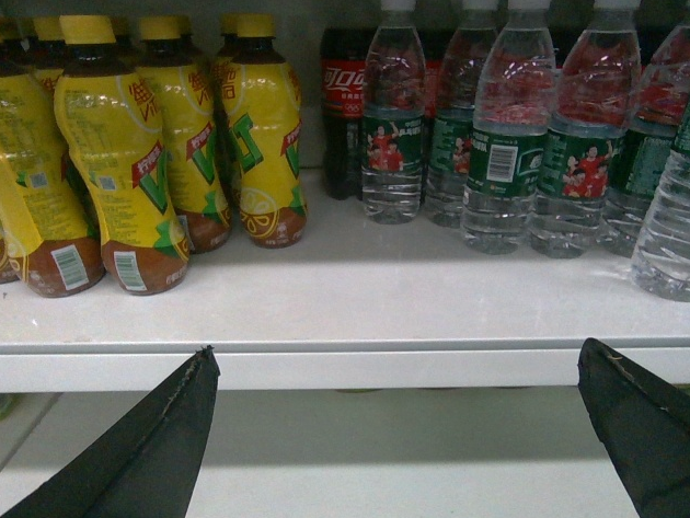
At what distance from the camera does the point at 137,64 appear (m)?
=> Approximately 0.341 m.
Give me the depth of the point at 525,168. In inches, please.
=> Around 15.1 in.
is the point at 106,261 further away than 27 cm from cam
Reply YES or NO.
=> YES
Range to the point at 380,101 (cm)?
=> Close to 43.3 cm.
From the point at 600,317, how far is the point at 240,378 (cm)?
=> They're about 28.3 cm apart.
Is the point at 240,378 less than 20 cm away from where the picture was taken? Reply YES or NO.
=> NO
